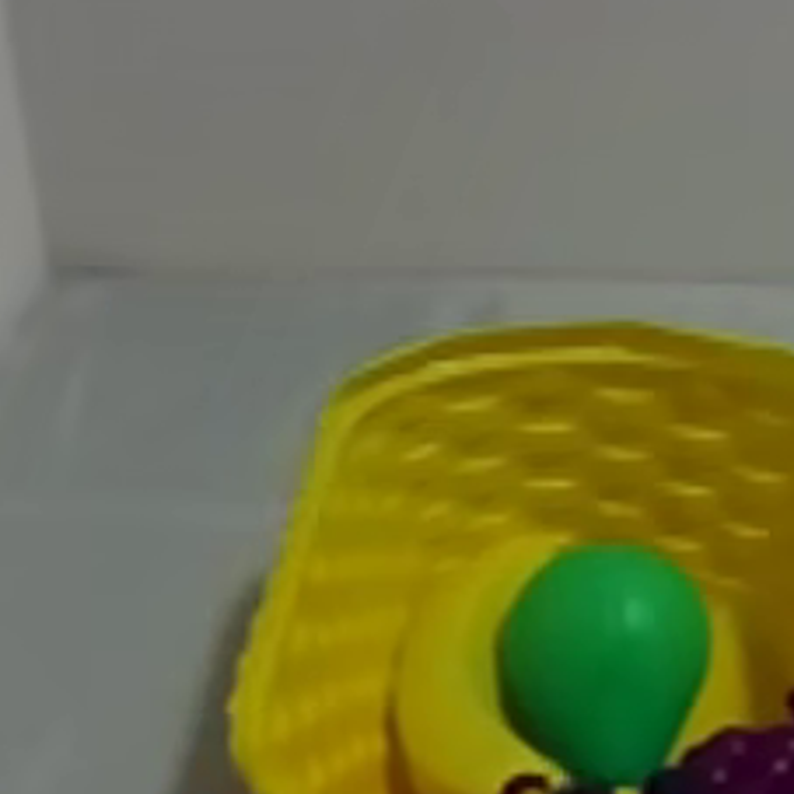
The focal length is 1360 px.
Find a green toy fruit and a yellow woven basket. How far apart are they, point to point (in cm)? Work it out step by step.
Green toy fruit: at (606, 624), depth ≈ 40.6 cm
Yellow woven basket: at (704, 445), depth ≈ 46.5 cm
Offset in the image plane ≈ 6.5 cm
Depth offset = 46.5 - 40.6 = 5.9 cm
Total distance = √(offset in the image plane² + depth offset²) = √(6.5² + 5.9²) = 8.8 cm
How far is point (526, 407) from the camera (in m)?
0.459
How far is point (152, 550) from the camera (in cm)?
53.1
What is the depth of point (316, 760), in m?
0.351
